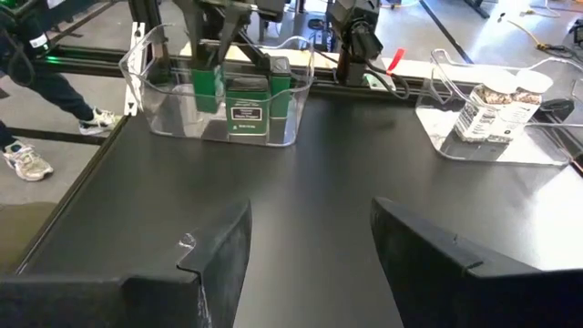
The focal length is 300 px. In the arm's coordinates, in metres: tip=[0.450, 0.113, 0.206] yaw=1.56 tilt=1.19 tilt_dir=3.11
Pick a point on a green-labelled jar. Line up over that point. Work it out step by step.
Green-labelled jar: at (248, 108)
Going straight down, the gripper lands: below the image
Error right in the image ≈ -0.059 m
Error up in the image ≈ 0.287 m
Image right, in the arm's axes = (cos(yaw), sin(yaw)) = (cos(1.56), sin(1.56)) = (0.011, 1.000)
Image up, in the arm's axes = (-sin(yaw), cos(yaw)) = (-1.000, 0.011)
Move = error right * image right + error up * image up = -0.059 * (0.011, 1.000) + 0.287 * (-1.000, 0.011) = (-0.288, -0.056) m
New position = tip + move = (0.450, 0.113) + (-0.288, -0.056) = (0.162, 0.057) m
Length of the move = sqrt((-0.288)^2 + (-0.056)^2) = 0.293 m
Lined up before the move (within 0.02 m)? 0.293 >= 0.02, so no
